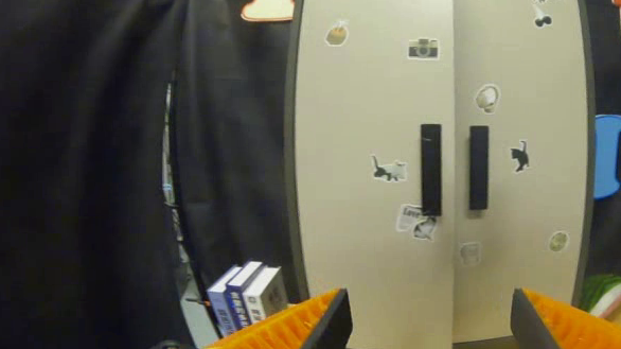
Which is at a greater distance from the camera, the point at (540, 182) or the point at (316, 286)? Answer in a sentence.
Answer:
Of the point at (540, 182) and the point at (316, 286), the more remote from the camera is the point at (316, 286).
please estimate depth for the point at (359, 156)
[inches] Answer in a sentence.
Answer:
The point at (359, 156) is at a depth of 19.2 in.
Next, the distance between the point at (429, 293) and the point at (455, 313). [inches] Answer in a sentence.
Answer:
From the point at (429, 293) to the point at (455, 313) it is 4.1 in.
Of the two, the point at (429, 293) and the point at (223, 114), which is closest to the camera? Answer in a sentence.
Answer:
Between the point at (429, 293) and the point at (223, 114), the one closer to the camera is the point at (429, 293).
How far back from the lens is the point at (455, 313) in inches? Answer in a sentence.
Answer:
From the lens, the point at (455, 313) is about 20.3 in away.
In three-dimensional space, how far apart are the point at (316, 286) and the point at (540, 182) in inches? Answer in a sentence.
Answer:
The point at (316, 286) and the point at (540, 182) are 16.4 in apart.
